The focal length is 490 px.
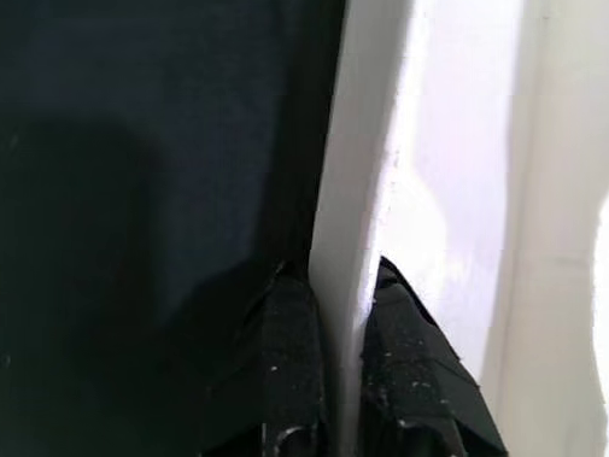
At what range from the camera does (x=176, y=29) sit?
94 mm

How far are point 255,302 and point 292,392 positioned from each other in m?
0.021

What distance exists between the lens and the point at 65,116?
0.093m

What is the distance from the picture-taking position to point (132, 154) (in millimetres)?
94

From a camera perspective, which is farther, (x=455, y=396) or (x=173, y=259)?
(x=173, y=259)

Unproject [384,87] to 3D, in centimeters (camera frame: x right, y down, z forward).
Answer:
(1.2, -2.1, 7.2)

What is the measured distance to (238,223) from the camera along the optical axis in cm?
9.8

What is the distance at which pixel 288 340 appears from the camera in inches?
2.73

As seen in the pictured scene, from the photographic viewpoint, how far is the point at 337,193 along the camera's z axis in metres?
0.080

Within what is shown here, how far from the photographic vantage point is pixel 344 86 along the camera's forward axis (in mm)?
82

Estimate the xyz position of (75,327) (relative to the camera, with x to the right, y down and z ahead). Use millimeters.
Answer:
(-47, 20, 97)

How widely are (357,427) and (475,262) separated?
10.6 centimetres

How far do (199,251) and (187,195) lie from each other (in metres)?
0.011

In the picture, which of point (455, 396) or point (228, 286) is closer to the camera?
point (455, 396)

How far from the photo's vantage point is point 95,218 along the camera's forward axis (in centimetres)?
9.4

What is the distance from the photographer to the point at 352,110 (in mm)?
79

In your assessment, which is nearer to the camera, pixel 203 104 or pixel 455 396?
pixel 455 396

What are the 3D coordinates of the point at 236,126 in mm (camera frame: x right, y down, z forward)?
(-13, -20, 96)

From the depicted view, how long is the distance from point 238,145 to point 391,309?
0.045m

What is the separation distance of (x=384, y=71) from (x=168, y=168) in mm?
46

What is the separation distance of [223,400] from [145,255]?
4.1 centimetres
